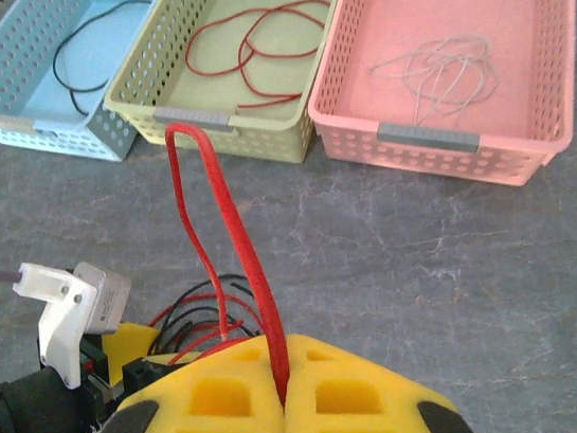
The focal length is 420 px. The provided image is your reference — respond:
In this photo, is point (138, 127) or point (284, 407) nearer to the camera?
point (284, 407)

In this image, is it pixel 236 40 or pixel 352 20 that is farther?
pixel 236 40

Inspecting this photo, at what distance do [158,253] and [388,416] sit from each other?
0.40m

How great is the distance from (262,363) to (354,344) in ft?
0.97

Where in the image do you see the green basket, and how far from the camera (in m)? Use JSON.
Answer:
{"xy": [251, 141], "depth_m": 0.413}

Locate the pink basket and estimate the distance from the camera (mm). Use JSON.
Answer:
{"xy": [473, 156], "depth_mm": 351}

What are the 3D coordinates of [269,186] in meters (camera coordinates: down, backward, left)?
(-0.032, -0.436, 0.020)

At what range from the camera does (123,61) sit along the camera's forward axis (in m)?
0.43

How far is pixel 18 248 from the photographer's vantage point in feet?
1.51

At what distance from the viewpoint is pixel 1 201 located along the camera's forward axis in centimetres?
49.4

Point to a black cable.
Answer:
(55, 56)

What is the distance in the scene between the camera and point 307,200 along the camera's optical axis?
0.42 m

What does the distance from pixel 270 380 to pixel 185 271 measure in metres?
0.36

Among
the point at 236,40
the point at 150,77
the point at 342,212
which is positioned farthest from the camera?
the point at 236,40

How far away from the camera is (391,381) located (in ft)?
0.23

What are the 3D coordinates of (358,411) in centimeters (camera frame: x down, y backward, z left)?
(3.4, -7.4, -1.2)

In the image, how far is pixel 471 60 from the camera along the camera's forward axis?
45.1 centimetres

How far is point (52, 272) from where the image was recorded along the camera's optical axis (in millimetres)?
275

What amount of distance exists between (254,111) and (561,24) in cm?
31.3

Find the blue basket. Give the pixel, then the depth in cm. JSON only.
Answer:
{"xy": [6, 118], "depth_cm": 42.9}

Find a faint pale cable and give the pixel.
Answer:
(442, 68)

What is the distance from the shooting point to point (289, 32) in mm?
519
